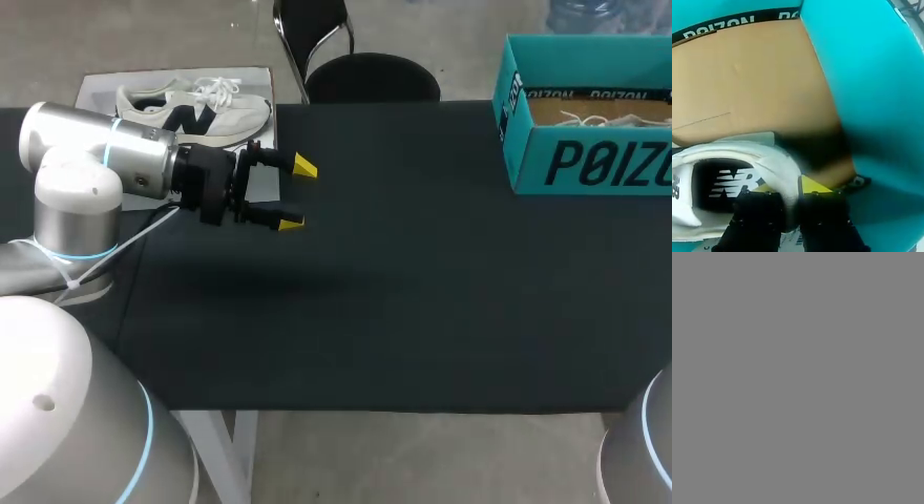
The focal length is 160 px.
> Let me know how far beyond the teal walls at x=882, y=87 the spot at x=704, y=142 sits along the viewing direction. In m, please. Use a full sentence.
Behind the teal walls at x=882, y=87, at a greater camera distance, sits the spot at x=704, y=142, by 0.053 meters.
> Would you say the spot at x=886, y=178 sits under 0.3 meters away from the camera? Reply YES or NO.
YES
> depth from camera for the spot at x=701, y=35
In m, please. Use a full sentence.
From where the picture was taken, the spot at x=701, y=35 is about 0.184 meters away.
> How far away from the viewer does the spot at x=846, y=76 sit, in m? Use a full sentence.
In this image, the depth of the spot at x=846, y=76 is roughly 0.170 meters.
